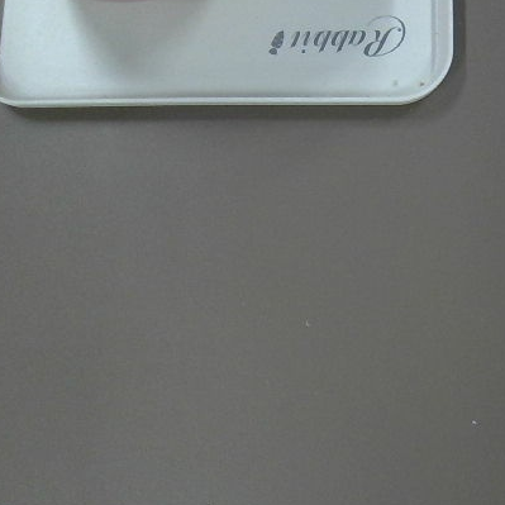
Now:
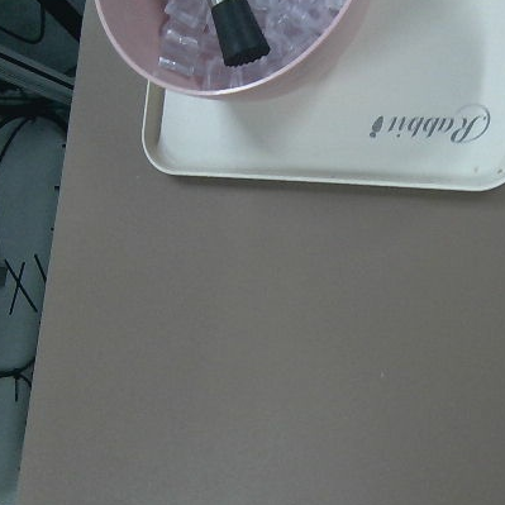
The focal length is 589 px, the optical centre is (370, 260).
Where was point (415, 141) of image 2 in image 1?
[324, 56]
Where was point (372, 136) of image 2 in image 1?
[273, 52]
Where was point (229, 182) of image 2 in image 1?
[96, 115]
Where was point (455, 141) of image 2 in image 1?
[369, 54]
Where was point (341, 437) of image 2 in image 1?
[262, 406]
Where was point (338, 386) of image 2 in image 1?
[254, 345]
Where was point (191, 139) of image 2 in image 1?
[42, 65]
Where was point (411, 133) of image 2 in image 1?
[318, 48]
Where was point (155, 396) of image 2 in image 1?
[7, 392]
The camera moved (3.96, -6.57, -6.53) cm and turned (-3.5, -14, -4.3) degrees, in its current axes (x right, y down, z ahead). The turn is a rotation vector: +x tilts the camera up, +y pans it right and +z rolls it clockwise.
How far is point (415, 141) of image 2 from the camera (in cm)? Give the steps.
In image 1: (324, 56)
Lens distortion: small
Corrected for the turn = (324, 56) rotated by (3.5, 14, 4.3) degrees = (487, 14)
Parallax in y = 14 - 141 = -127 px
Pixels from centre = 14 - 260 = -246 px
Depth = (focal length · move down - pixels from centre · move ahead) / parallax = (589 · (-6.57) - (-246) · (-6.53)) / (-127) = (-3869.73 - 1606.38) / (-127) = -5476.11 / (-127) = 43.1 cm
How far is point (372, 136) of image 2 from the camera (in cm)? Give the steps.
In image 1: (273, 52)
Lens distortion: small
Corrected for the turn = (273, 52) rotated by (3.5, 14, 4.3) degrees = (435, 11)
Parallax in y = 11 - 136 = -125 px
Pixels from centre = 11 - 260 = -249 px
Depth = (focal length · move down - pixels from centre · move ahead) / parallax = (589 · (-6.57) - (-249) · (-6.53)) / (-125) = (-3869.73 - 1625.97) / (-125) = -5495.7 / (-125) = 44.0 cm
